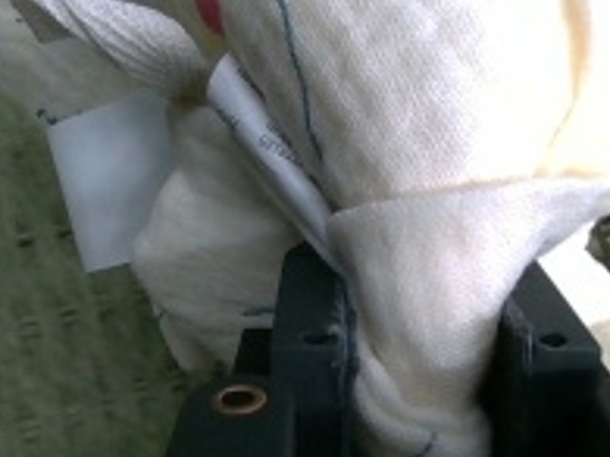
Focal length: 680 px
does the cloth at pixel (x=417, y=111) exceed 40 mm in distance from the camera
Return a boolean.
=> true
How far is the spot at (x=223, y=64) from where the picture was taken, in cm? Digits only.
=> 8.7
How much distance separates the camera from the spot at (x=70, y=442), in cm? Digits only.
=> 18.7
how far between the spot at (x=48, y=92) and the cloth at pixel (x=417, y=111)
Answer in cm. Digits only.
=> 7.2
